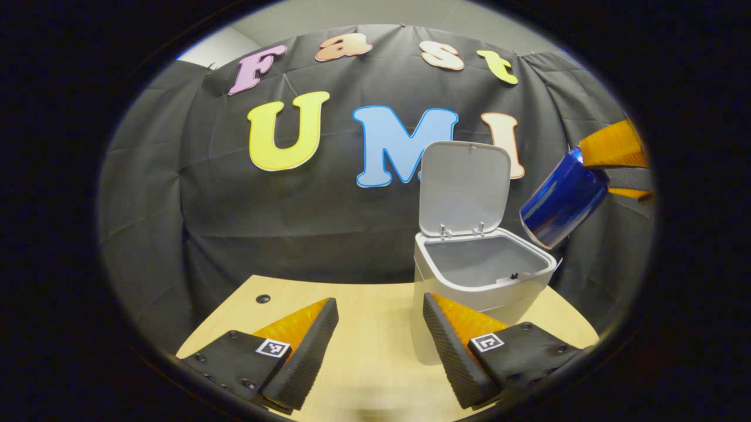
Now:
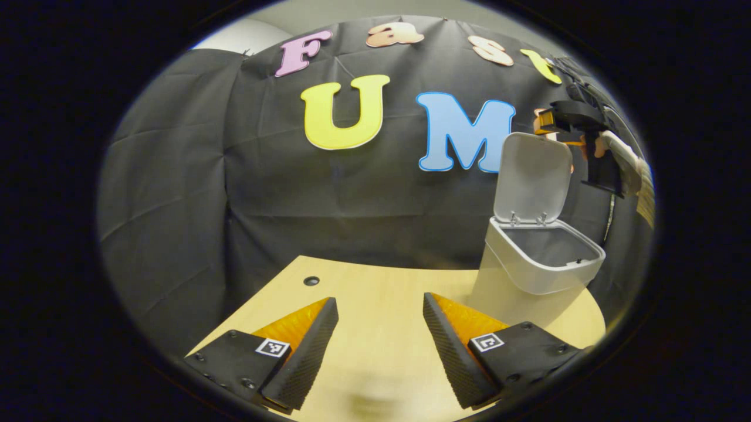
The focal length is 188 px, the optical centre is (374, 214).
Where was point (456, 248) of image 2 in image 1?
[402, 263]
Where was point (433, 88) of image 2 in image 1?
[372, 101]
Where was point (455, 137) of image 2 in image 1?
[392, 151]
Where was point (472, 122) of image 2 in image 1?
[410, 133]
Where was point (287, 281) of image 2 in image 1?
[241, 300]
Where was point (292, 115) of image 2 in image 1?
[240, 135]
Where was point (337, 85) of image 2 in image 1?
[280, 104]
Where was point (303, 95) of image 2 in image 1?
[249, 115]
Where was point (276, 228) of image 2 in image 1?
[229, 248]
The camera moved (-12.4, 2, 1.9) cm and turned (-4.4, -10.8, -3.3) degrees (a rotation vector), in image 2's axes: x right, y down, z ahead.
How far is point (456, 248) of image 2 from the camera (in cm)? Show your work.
Same point in image 1: (402, 263)
Lens distortion: too large to triangulate
Depth ≈ 96.2 cm
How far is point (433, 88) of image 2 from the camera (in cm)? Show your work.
Same point in image 1: (372, 101)
Lens distortion: too large to triangulate
Depth ≈ 71.5 cm
